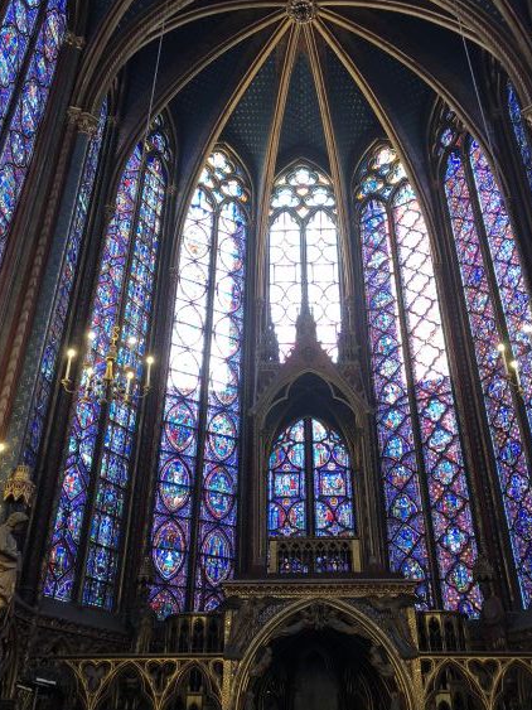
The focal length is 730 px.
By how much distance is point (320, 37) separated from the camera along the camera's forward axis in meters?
18.9

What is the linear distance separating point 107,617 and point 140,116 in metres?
11.0

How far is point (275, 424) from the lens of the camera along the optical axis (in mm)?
14276

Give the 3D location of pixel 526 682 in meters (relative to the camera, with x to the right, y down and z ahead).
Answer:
(3.85, 4.84, 10.81)

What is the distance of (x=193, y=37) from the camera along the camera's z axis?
18.1m

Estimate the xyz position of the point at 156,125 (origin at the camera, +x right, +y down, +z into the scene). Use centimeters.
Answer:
(-283, -595, 1886)

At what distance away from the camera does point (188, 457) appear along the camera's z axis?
16015mm

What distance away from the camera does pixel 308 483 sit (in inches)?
611

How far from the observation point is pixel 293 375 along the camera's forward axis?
46.3ft

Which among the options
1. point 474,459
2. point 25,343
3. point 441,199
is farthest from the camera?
point 441,199

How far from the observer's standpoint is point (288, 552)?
12.2 metres

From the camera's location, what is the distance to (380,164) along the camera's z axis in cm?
2031

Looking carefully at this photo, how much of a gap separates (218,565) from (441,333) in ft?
23.7

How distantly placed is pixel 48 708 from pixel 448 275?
1208 centimetres

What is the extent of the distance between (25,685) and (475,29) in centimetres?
1440

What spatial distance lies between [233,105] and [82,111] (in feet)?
21.5

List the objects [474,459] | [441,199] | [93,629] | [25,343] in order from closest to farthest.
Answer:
1. [25,343]
2. [93,629]
3. [474,459]
4. [441,199]

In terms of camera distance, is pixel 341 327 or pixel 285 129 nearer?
pixel 341 327

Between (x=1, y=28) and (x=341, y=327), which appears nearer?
(x=1, y=28)

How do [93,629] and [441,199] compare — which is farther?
[441,199]

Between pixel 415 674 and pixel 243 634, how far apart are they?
2.48m

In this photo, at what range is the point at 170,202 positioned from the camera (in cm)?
1864

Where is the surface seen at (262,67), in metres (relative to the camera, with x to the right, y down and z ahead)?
(-0.08, -7.71, 19.40)
